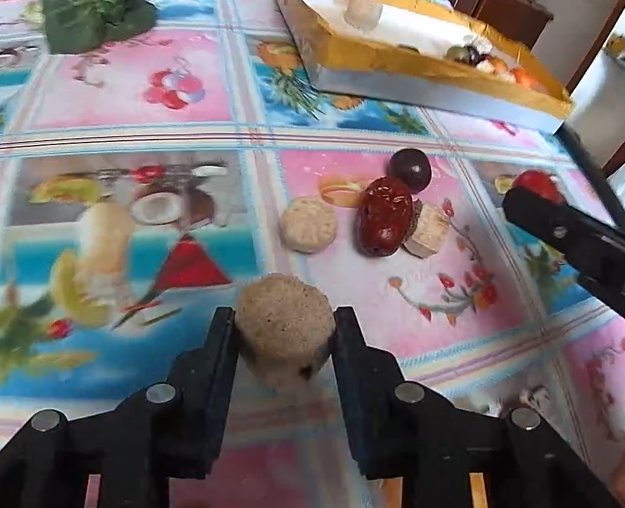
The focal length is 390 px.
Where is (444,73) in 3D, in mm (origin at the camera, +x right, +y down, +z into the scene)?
(101, -132, 256)

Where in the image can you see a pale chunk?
(429,233)

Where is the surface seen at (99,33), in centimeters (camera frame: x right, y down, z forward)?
(-16.1, -16.5, 22.9)

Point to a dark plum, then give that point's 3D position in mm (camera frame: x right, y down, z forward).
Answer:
(410, 169), at (57, -48, 215)

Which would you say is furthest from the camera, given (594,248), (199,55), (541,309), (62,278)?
(199,55)

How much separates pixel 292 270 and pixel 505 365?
123 mm

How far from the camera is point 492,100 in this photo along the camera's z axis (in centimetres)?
29.3

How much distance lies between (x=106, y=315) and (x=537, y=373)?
0.713ft

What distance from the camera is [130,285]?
15.2cm

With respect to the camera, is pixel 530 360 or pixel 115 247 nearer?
pixel 115 247

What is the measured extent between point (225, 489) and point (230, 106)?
21.0 centimetres

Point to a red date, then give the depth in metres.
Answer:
[385, 215], 0.183 metres

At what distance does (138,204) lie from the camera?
6.81 inches

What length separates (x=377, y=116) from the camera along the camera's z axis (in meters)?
0.267

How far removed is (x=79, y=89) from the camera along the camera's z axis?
20.3cm

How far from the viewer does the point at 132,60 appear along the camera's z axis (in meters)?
0.232

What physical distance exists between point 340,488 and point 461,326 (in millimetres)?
101

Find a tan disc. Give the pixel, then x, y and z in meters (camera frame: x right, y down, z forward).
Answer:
(308,223), at (-0.002, -0.013, 0.167)

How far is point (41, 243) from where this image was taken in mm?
147

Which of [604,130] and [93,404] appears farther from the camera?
[604,130]

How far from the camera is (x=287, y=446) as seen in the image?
0.447 feet
